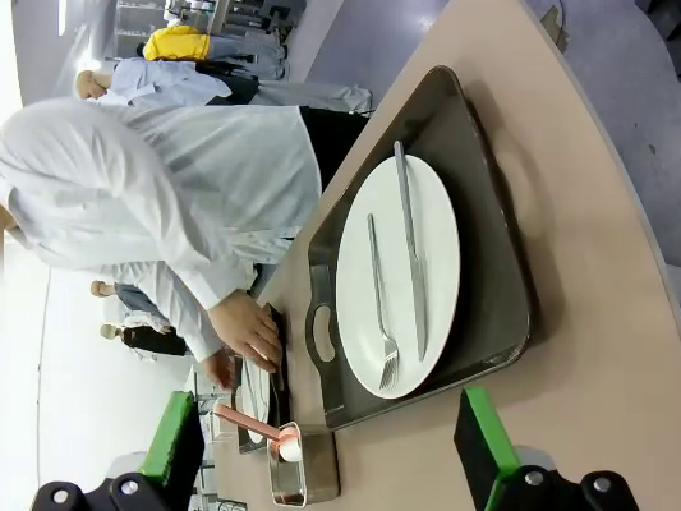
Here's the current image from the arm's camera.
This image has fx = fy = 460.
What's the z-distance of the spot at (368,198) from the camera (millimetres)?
I'd say 560mm.

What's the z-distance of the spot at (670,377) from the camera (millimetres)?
I'd say 216mm.

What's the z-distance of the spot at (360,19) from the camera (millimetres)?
I'd say 2841mm.

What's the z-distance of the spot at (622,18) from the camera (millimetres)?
I'd say 1040mm.

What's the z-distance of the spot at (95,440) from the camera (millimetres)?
I'd say 4516mm.

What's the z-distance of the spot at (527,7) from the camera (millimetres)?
I'd say 361mm.

